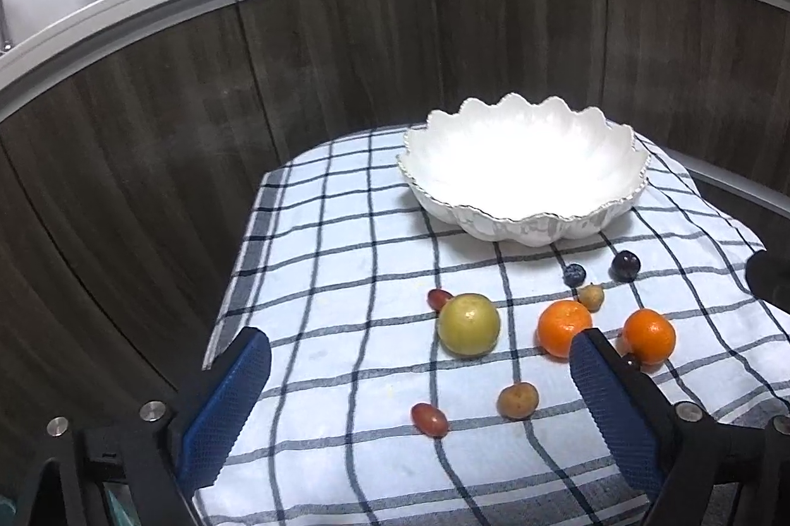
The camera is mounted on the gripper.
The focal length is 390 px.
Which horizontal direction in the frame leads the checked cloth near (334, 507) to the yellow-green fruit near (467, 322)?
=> Right.
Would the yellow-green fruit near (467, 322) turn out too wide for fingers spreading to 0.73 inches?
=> Yes.
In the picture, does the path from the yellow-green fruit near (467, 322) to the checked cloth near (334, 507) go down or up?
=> Down.
